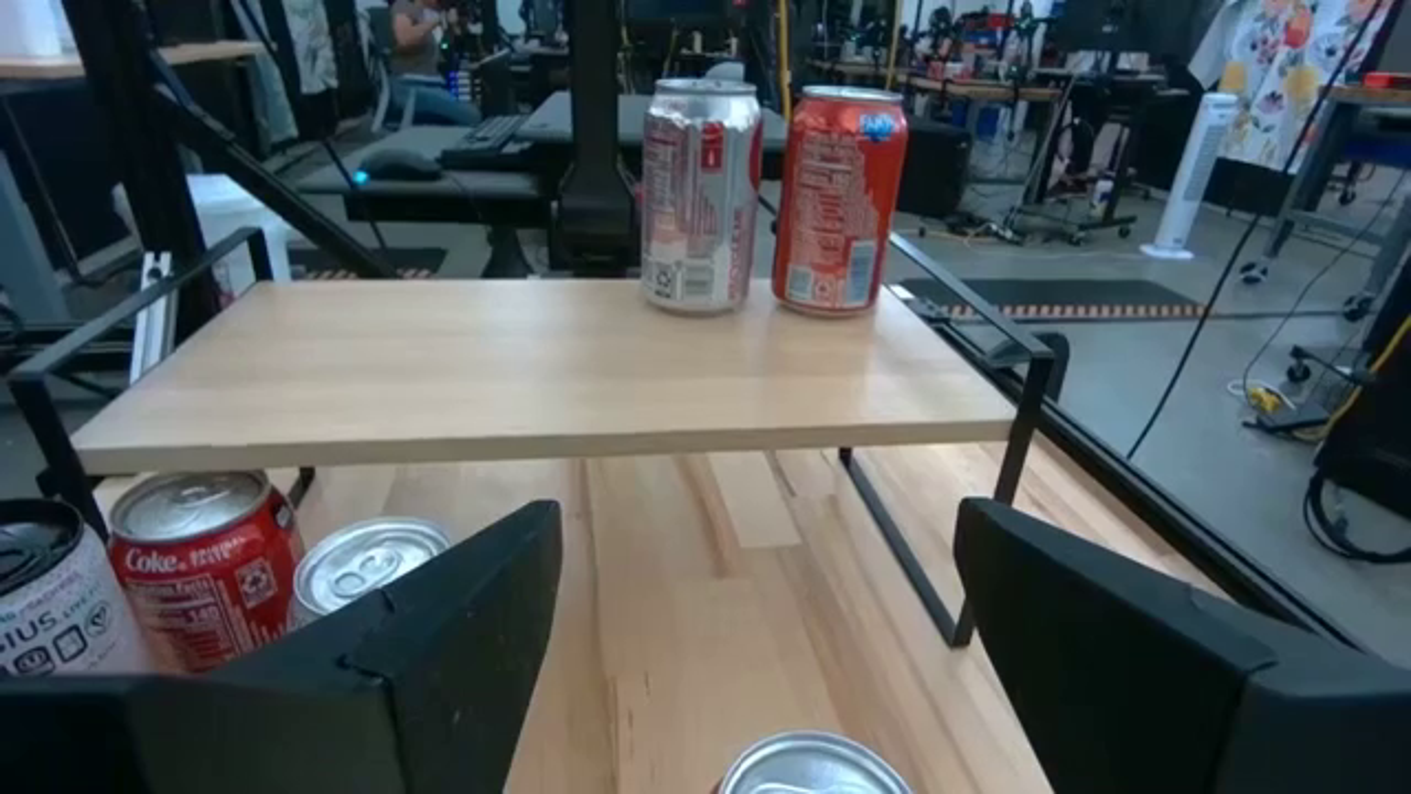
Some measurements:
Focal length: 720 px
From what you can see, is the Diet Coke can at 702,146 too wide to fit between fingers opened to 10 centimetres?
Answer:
nope
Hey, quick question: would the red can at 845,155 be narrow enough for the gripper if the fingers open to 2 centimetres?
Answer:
nope
